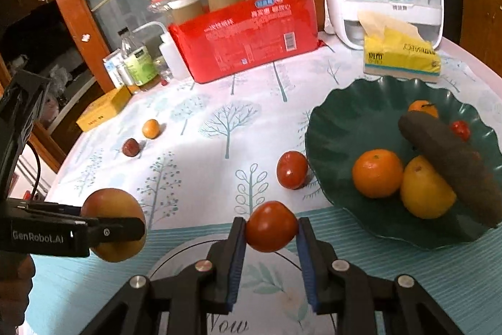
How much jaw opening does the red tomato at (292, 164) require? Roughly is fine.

about 1 inch

